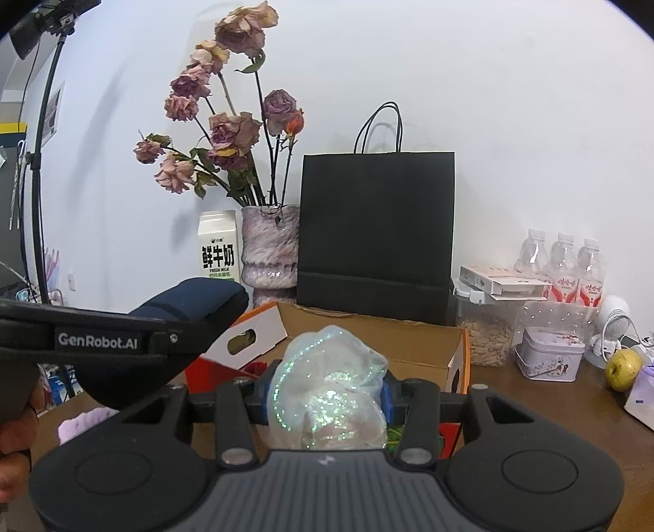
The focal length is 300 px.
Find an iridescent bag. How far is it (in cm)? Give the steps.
Location: (331, 389)
Edge pixels: (270, 387), (381, 388)
Apparent size = √((381 - 270)² + (388 - 387)²) = 111 px
True size ≈ 3.9 cm
Depth = focal length × true size / apparent size = 300 × 3.9 / 111 = 10.5 cm
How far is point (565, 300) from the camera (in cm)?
40.8
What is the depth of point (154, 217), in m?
0.768
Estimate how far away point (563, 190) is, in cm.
40.7
